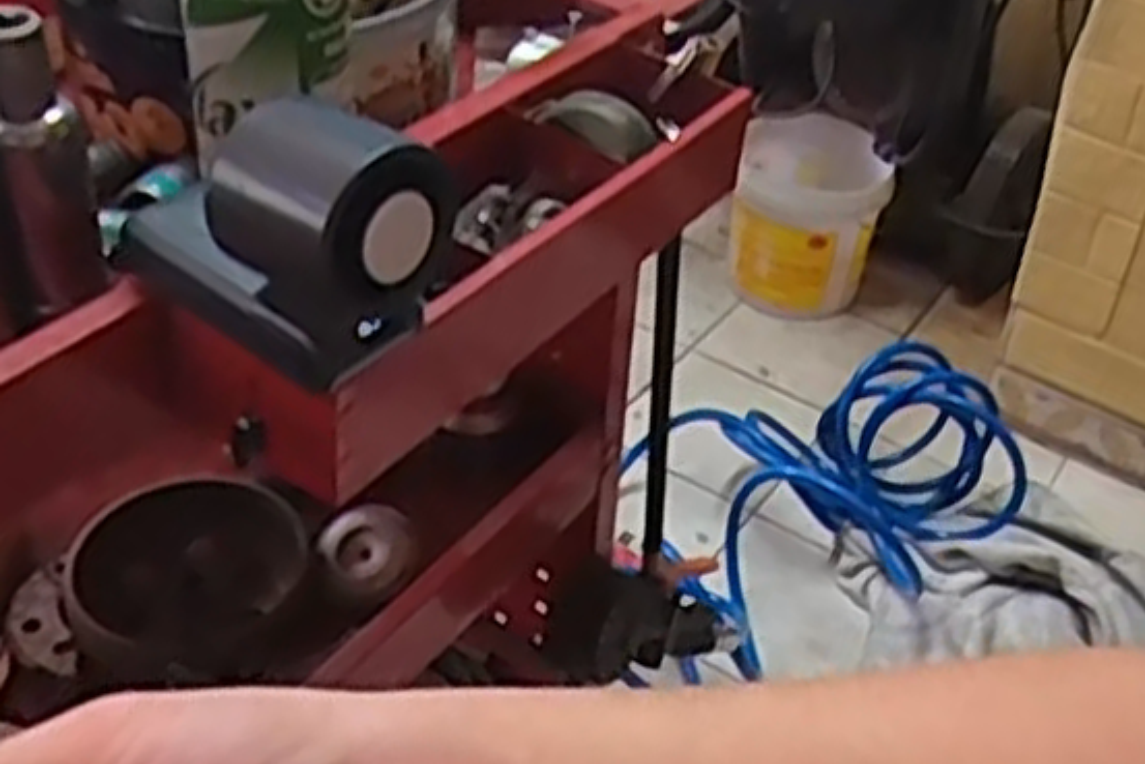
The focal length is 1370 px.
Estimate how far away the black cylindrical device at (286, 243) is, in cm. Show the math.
Edges: (195, 182), (417, 327)
Real size: about 8.8 cm
Size in pixels = sqrt((417 - 195)^2 + (327 - 182)^2) = 265 px
Depth = focal length * real size / size in pixels = 1370 * 8.8 / 265 = 45.5 cm
